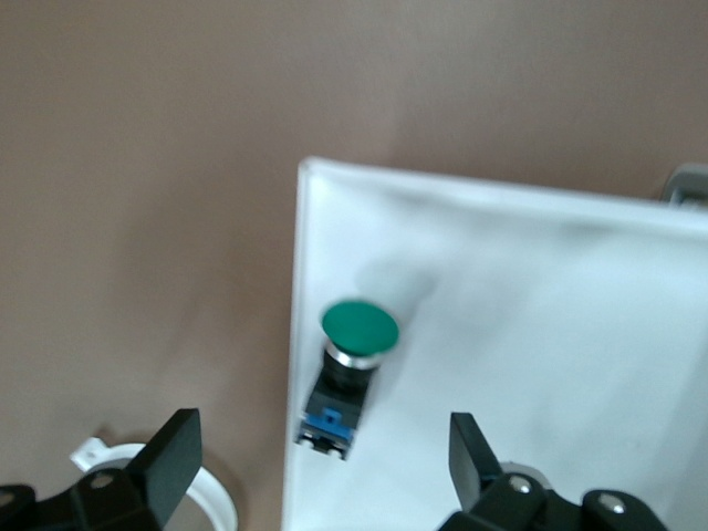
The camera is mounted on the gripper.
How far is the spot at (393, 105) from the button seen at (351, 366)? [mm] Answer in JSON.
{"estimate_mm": 163}

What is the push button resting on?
A white tray-like surface

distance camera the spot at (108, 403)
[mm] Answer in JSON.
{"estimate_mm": 391}

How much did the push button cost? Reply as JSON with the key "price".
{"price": "can't tell from the photo"}

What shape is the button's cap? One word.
Round

